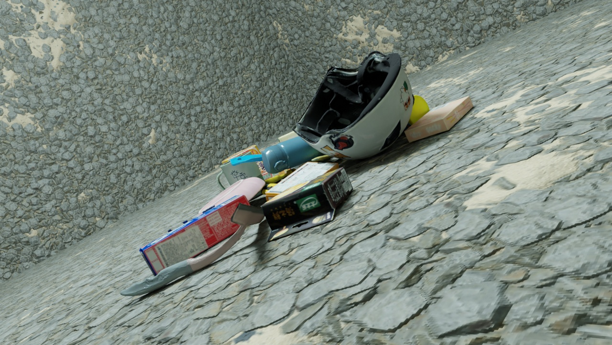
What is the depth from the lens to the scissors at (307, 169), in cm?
101.0
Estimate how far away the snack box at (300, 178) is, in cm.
83.7
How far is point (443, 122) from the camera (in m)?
0.86
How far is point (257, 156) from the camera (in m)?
1.02
